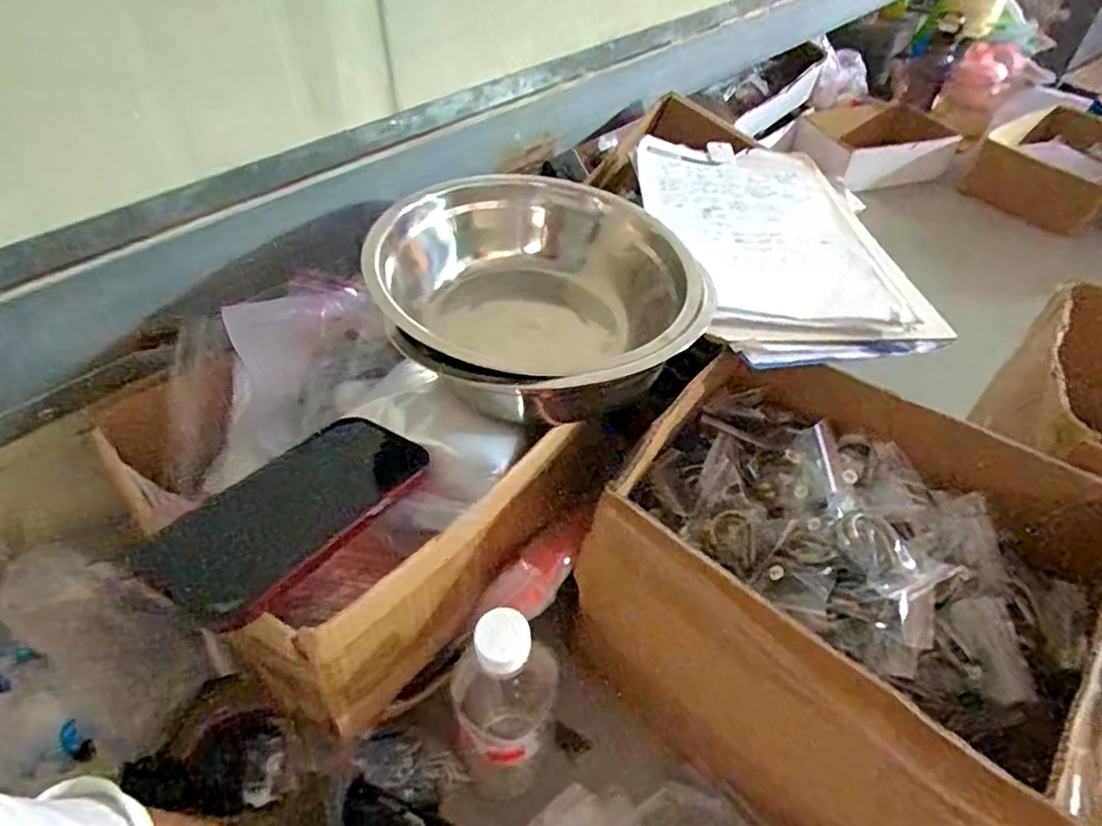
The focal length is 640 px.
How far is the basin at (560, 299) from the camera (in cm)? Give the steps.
Edge pixels: (367, 291), (715, 291)
Real size ≈ 27.0 cm
Size in pixels = 715 - 367 = 348 px
Distance from the camera = focal length × real size / size in pixels = 640 × 27.0 / 348 = 49.7 cm
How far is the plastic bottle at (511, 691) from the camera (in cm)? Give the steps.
Edge pixels: (515, 609), (488, 795)
Real size ≈ 12.5 cm
Size in pixels = √((515 - 488)² + (795 - 609)²) = 188 px
Distance from the camera = focal length × real size / size in pixels = 640 × 12.5 / 188 = 42.6 cm
